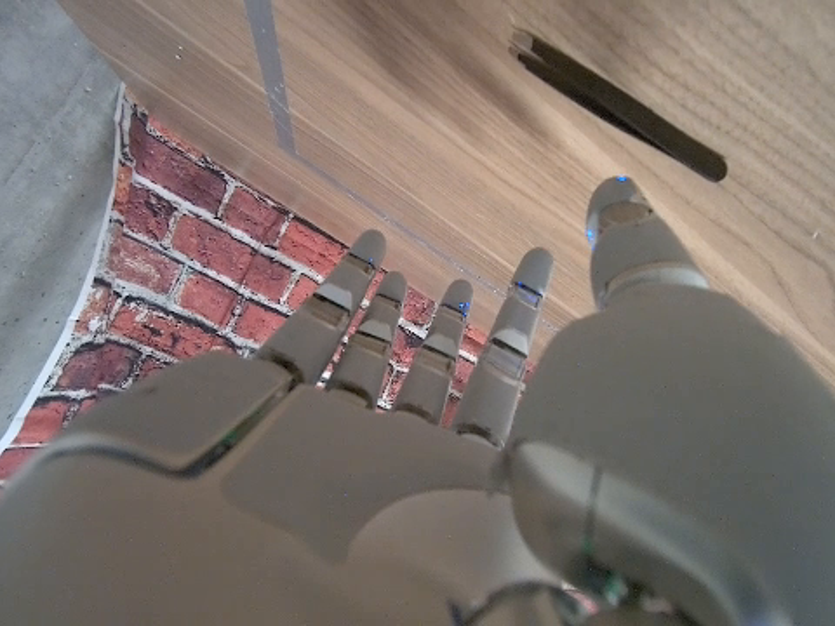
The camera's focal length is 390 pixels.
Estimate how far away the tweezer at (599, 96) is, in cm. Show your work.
True size ≈ 9.8 cm
Edge pixels: (511, 39), (724, 177)
Size in pixels = sqrt((724 - 511)^2 + (177 - 39)^2) = 254 px
Depth = focal length * true size / size in pixels = 390 * 9.8 / 254 = 15.0 cm
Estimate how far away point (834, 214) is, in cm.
14.5
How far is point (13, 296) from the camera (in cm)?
47.2
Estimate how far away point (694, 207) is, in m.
0.177
